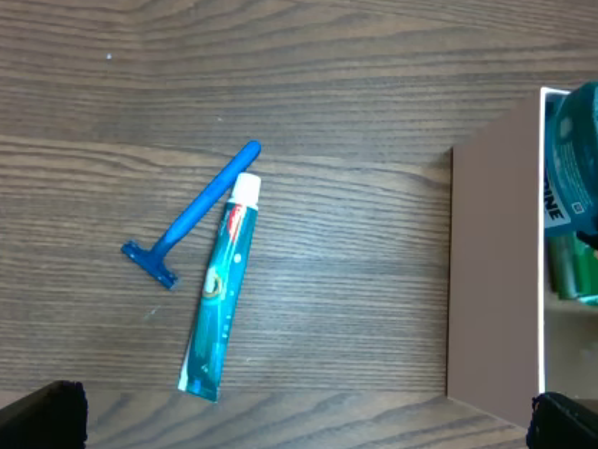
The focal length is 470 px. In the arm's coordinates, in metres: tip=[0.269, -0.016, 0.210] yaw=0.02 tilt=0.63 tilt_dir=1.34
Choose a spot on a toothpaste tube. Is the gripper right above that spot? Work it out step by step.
Toothpaste tube: at (204, 363)
Where the gripper would land: (244, 342)
Offset right in the image ~ -0.025 m
Offset up in the image ~ -0.011 m
Image right, in the arm's axes = (cos(yaw), sin(yaw)) = (cos(0.02), sin(0.02)) = (1.000, 0.020)
Image up, in the arm's axes = (-sin(yaw), cos(yaw)) = (-0.020, 1.000)
Move = offset right * image right + offset up * image up = -0.025 * (1.000, 0.020) + (-0.011) * (-0.020, 1.000) = (-0.025, -0.011) m
Target = tip + move = (0.269, -0.016) + (-0.025, -0.011) = (0.244, -0.027) m
Length of the move = sqrt((-0.025)**2 + (-0.011)**2) = 0.027 m
Lined up (within 0.02 m)? 0.027 >= 0.02, so no
